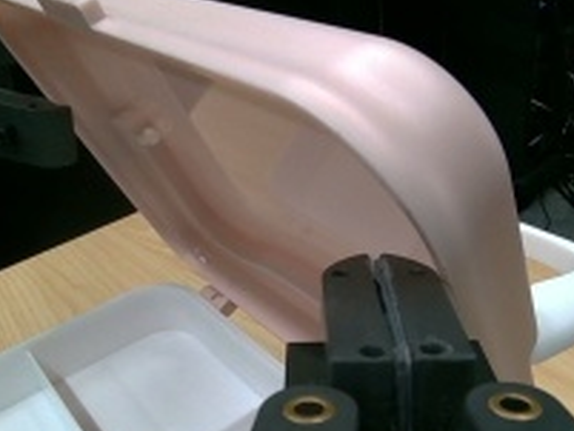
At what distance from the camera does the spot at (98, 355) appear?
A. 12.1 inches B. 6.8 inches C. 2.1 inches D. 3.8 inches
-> A
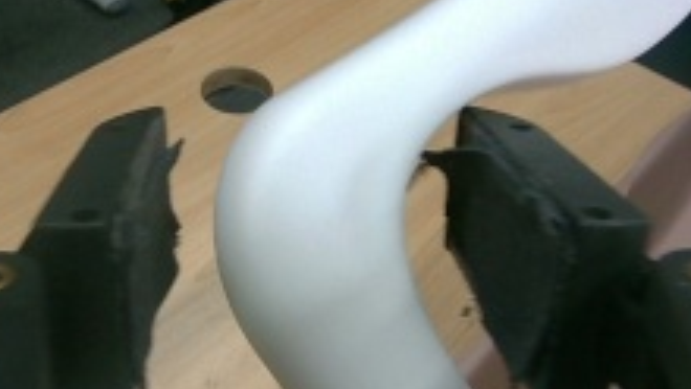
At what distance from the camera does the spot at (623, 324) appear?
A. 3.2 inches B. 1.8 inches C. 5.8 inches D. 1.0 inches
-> A
